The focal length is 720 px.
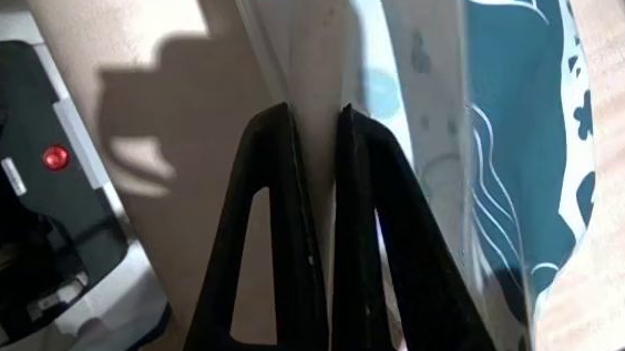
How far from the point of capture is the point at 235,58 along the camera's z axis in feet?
0.86

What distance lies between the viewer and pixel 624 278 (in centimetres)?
29.4

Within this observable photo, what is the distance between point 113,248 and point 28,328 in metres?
0.16

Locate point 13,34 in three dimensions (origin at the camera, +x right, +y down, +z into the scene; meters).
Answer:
(-0.318, -0.150, 0.736)

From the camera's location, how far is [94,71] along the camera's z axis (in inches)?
10.38

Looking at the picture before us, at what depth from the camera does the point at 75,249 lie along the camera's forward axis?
2.822 feet

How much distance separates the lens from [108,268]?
78.2 centimetres

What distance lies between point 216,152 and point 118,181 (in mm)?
45

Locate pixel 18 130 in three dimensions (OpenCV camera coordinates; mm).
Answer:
(-319, -50, 753)

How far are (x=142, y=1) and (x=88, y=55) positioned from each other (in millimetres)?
29

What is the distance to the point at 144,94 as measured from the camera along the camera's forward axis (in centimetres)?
26.2

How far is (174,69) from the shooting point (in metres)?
0.26

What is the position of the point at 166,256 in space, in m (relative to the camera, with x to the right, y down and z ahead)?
(-0.057, 0.031, 0.279)

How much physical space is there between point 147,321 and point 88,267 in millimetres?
92

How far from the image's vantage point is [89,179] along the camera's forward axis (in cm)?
76.5

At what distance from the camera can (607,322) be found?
0.30 m
